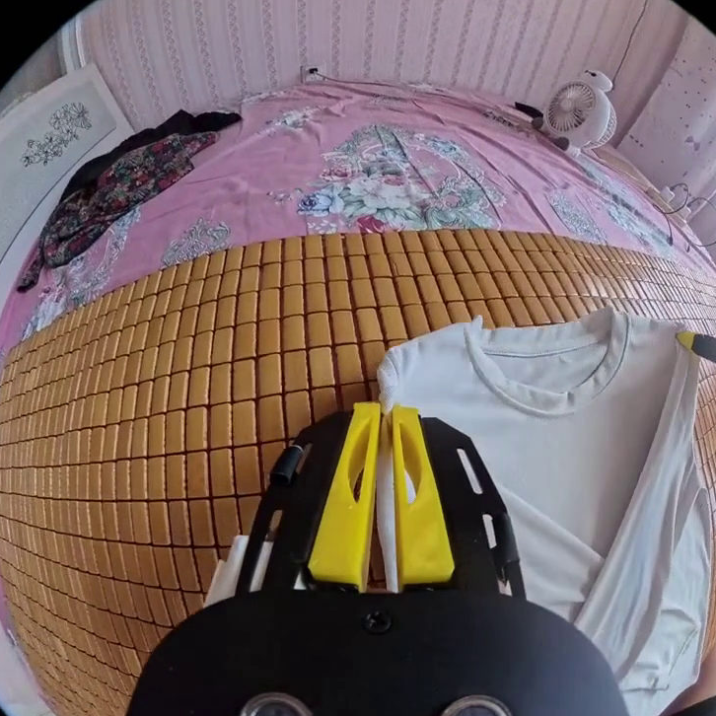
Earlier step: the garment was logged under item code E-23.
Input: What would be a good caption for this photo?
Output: A gripper with yellow fingers holds the edge of a white shirt laid on a tiled mat.
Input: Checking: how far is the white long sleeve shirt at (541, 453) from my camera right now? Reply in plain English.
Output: By my estimate, the white long sleeve shirt at (541, 453) is 8 in from the camera.
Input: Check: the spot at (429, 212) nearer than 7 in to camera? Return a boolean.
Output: false
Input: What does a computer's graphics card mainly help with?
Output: Producing images for the display
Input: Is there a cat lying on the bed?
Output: No, there isn't one.
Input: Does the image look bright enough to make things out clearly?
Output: Yes, the scene is well lit and easy to see.
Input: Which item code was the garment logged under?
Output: It was logged under item code E-23.
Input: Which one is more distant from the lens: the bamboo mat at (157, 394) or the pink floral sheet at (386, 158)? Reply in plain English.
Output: Seen from the camera, of the bamboo mat at (157, 394) and the pink floral sheet at (386, 158) the further one is the pink floral sheet.
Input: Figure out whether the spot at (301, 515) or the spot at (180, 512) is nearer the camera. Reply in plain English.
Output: Of the two, the spot at (180, 512) and the spot at (301, 515), the one nearest the camera is the spot at (301, 515).
